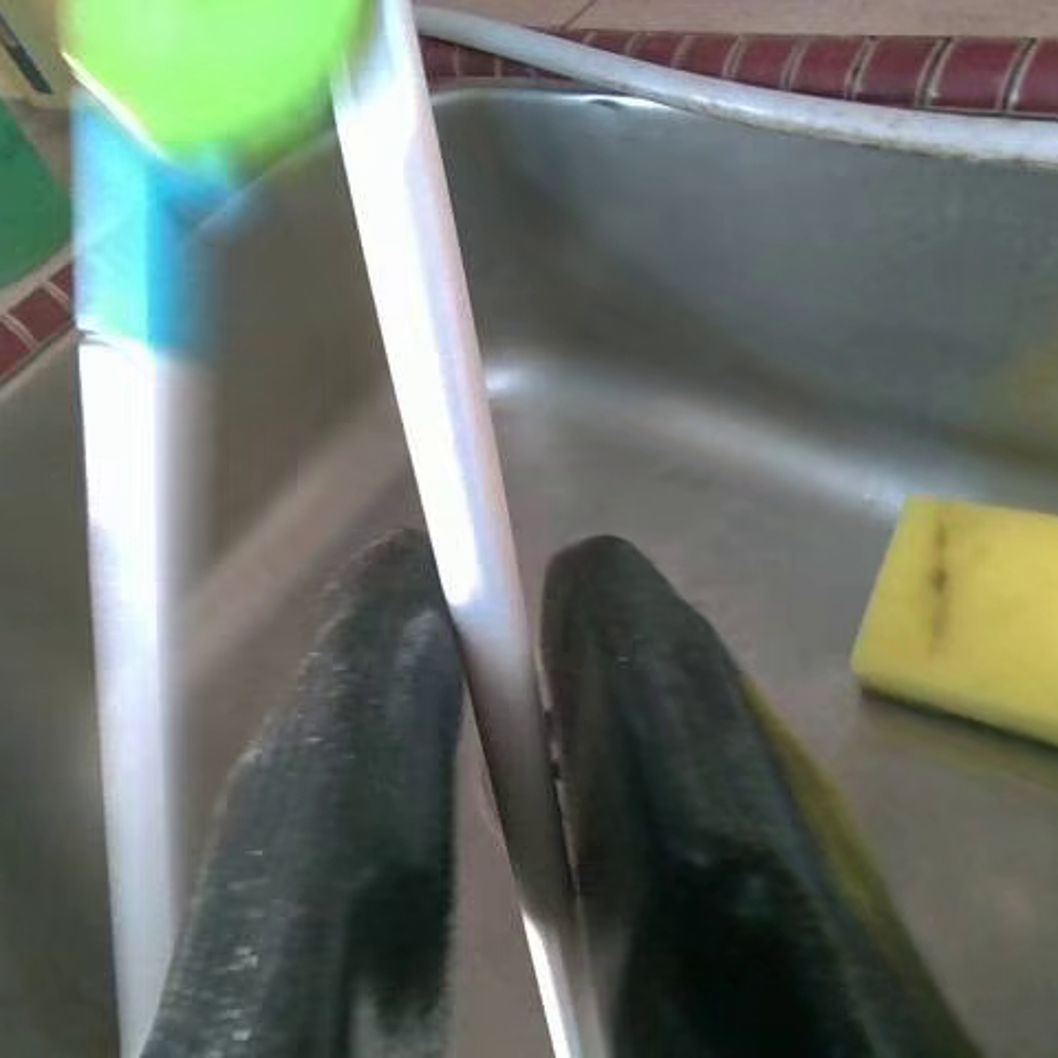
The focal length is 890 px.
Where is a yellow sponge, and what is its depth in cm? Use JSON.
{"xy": [1012, 627], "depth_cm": 25.6}
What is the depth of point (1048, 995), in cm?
22.4
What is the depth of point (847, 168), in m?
0.23
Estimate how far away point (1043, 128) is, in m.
0.20
